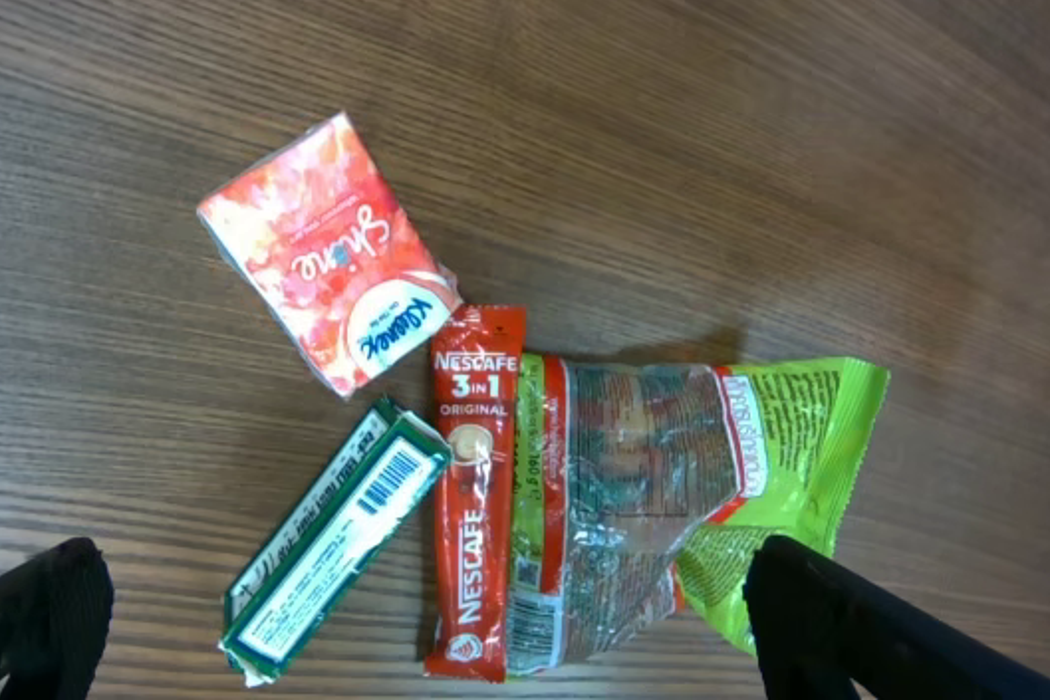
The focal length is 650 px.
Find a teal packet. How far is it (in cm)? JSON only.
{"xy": [388, 463], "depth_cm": 21.0}
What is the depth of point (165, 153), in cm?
20.0
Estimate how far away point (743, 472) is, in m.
0.246
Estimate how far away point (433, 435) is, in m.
0.216
